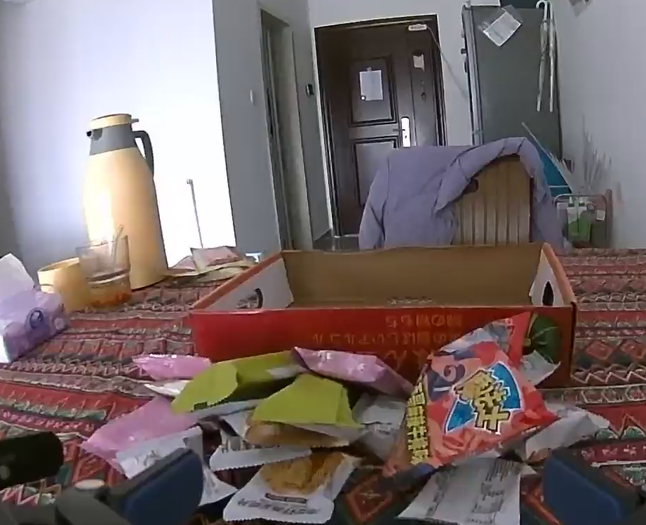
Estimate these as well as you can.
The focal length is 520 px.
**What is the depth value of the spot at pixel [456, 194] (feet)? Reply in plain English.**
That's 4.4 feet.

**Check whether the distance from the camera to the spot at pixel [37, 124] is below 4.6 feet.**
No.

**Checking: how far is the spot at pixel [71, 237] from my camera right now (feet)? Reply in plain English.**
11.0 feet from the camera.

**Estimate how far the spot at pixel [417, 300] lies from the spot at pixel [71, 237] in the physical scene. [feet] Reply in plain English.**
Straight line: 10.9 feet.

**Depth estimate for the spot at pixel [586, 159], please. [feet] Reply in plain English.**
It's 7.7 feet away.

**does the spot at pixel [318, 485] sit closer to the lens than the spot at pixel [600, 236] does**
Yes.

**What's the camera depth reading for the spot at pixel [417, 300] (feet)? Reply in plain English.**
It's 2.0 feet away.

